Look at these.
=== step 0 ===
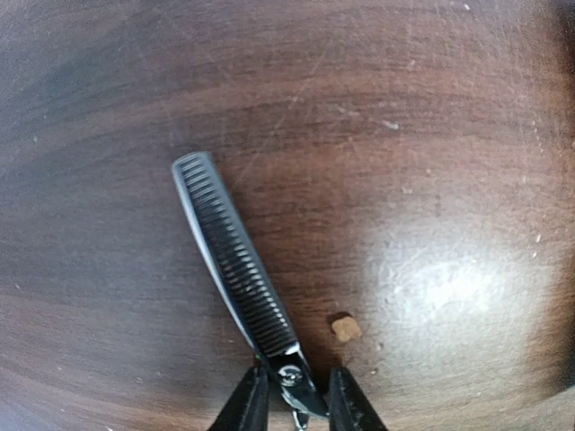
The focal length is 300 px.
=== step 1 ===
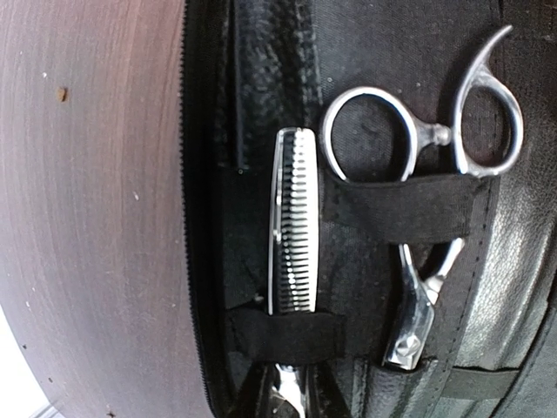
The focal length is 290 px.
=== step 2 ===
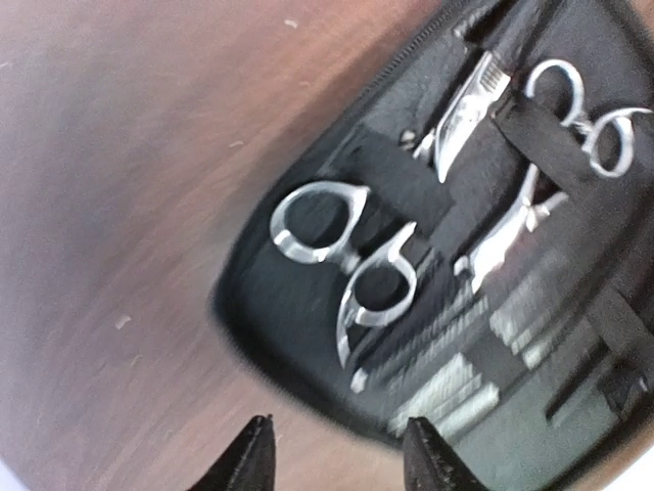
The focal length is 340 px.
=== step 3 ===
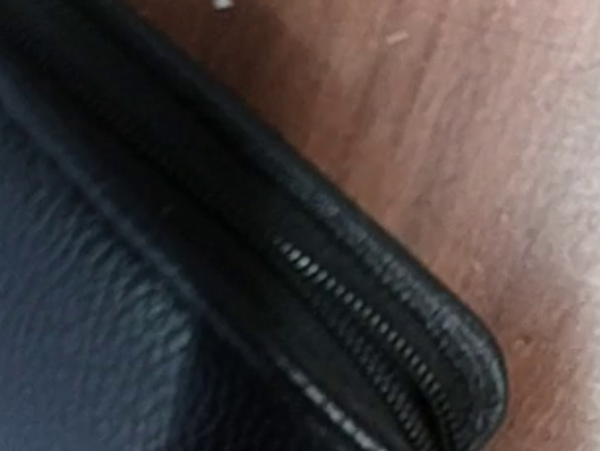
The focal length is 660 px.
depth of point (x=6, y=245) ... 0.087 metres
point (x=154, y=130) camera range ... 0.094 metres
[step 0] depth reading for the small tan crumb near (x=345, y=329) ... 0.088 metres
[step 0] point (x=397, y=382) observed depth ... 0.094 metres
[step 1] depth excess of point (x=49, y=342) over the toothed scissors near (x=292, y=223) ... 0.156 metres
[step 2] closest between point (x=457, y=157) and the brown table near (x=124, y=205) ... Point (x=457, y=157)
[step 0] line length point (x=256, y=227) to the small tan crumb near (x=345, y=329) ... 0.041 metres
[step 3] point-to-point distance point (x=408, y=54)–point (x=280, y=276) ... 0.040 metres
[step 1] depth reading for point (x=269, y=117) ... 0.071 metres
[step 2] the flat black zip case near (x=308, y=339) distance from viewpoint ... 0.137 metres
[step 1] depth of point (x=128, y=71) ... 0.104 metres
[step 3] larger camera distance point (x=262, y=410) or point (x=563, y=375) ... Point (x=563, y=375)
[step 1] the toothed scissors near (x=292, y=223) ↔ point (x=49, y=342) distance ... 0.340 metres
